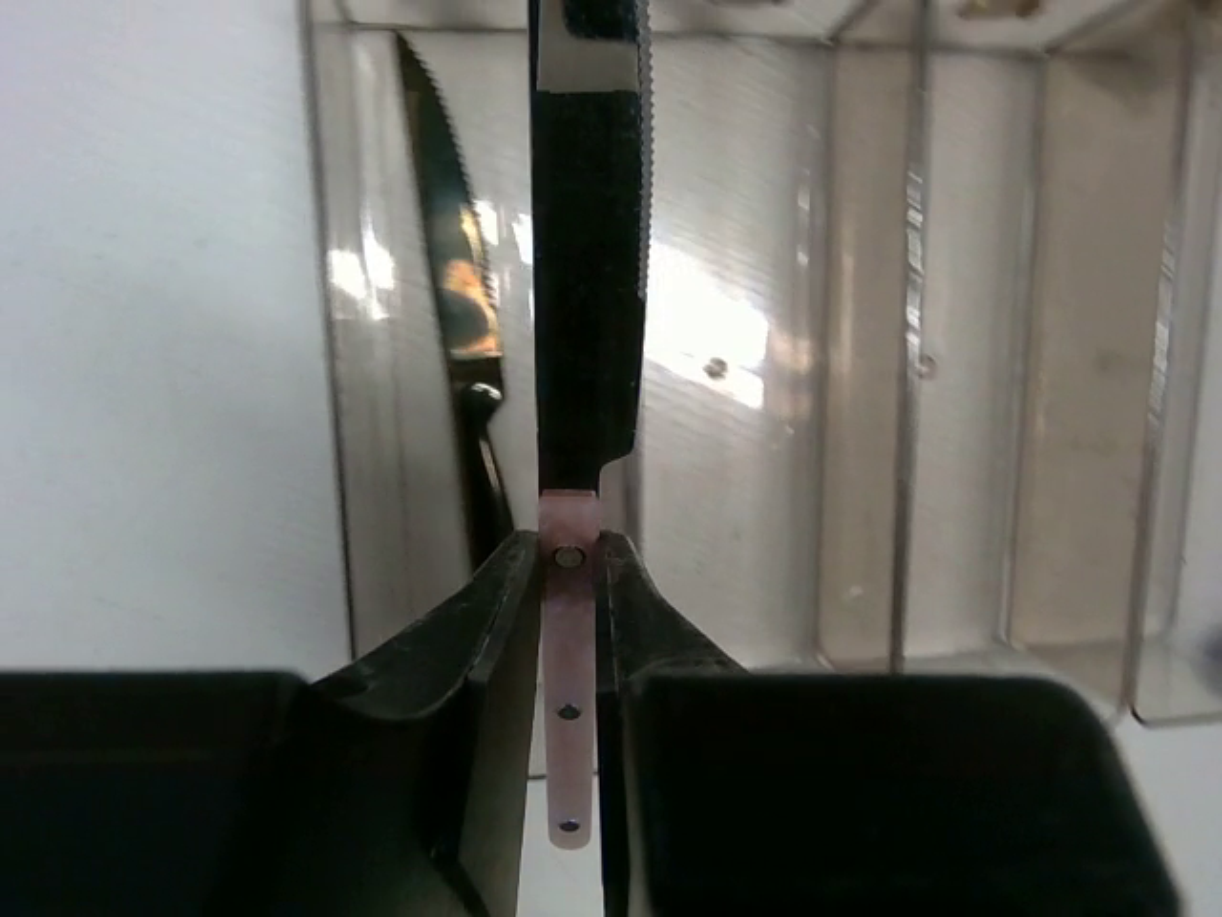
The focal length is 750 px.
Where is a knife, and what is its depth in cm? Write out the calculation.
Position in the image: (455, 253)
Edges: (434, 302), (491, 293)
Size in pixels = √((491 - 434)² + (302 - 293)²) = 58 px
True size ≈ 1.9 cm
Distance = focal length × true size / size in pixels = 750 × 1.9 / 58 = 24.6 cm
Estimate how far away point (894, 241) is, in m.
0.264
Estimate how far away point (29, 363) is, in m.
0.235
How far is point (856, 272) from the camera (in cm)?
26.4
